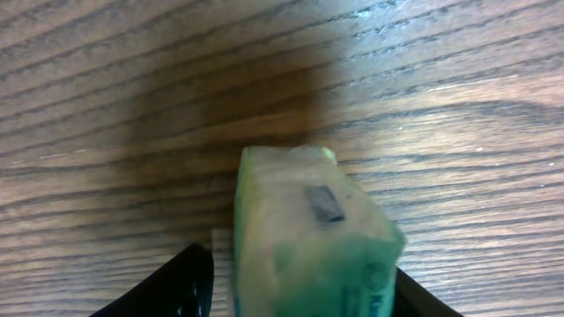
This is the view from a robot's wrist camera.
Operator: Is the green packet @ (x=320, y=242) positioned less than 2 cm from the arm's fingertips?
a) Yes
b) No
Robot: b
